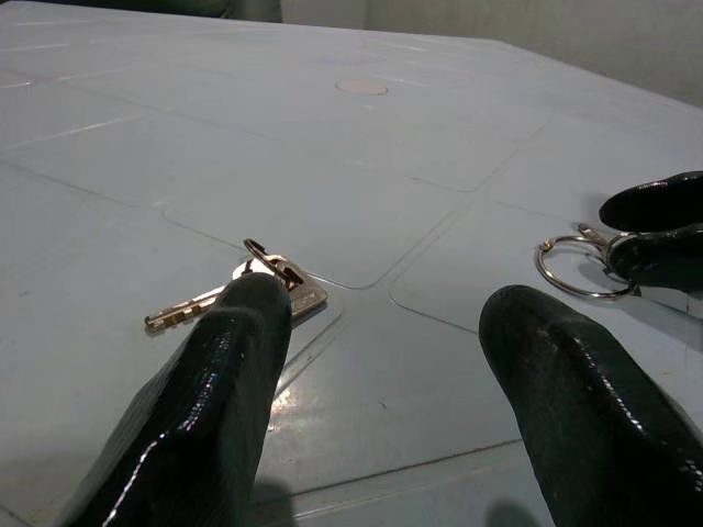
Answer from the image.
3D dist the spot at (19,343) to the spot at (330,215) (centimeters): 13.5
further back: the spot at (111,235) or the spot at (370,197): spot at (370,197)
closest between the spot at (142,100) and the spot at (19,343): spot at (19,343)
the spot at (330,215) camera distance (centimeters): 22.6
